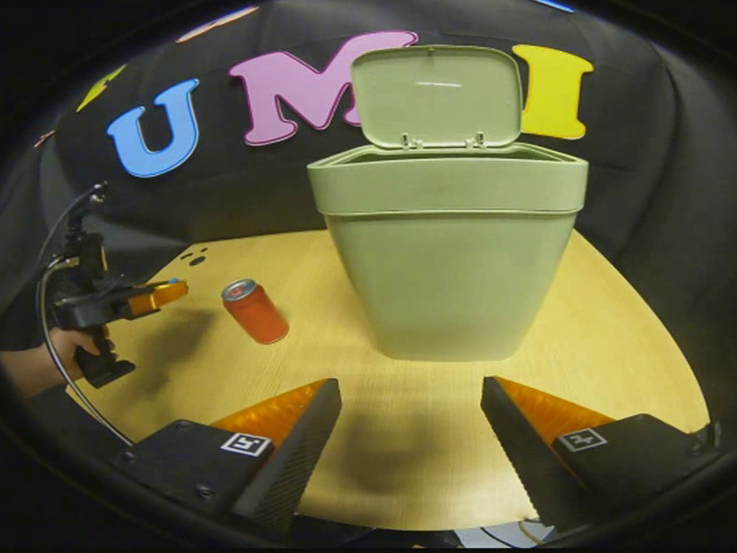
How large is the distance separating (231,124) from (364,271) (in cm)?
52.0

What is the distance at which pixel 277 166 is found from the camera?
1.863 feet

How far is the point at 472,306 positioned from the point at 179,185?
75.5 centimetres

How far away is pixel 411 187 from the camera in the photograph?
0.544ft

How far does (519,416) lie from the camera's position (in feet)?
0.306

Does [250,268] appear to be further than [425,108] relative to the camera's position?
Yes

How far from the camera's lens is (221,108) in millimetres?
431

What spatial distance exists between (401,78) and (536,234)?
265 millimetres

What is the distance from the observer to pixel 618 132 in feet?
1.149

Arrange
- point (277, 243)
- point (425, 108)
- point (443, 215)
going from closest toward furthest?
1. point (443, 215)
2. point (425, 108)
3. point (277, 243)

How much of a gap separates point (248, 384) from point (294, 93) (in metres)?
0.559

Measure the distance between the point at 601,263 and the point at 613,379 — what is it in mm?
309

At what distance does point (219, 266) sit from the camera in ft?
2.304

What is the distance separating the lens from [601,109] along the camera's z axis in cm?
32.4

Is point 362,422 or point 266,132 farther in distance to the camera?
point 266,132

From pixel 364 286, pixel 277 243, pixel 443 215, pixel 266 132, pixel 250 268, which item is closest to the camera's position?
pixel 443 215

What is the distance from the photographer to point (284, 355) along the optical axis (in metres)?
0.387

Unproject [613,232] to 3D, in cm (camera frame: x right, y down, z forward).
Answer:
(68.1, -15.0, 56.5)

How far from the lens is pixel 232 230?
2.527 ft

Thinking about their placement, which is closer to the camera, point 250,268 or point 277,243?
point 250,268

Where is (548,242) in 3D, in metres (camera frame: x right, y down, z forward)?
(0.127, -0.028, 0.171)

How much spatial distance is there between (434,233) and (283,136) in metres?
0.481

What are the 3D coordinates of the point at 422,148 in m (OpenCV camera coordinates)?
(0.063, -0.184, 0.320)
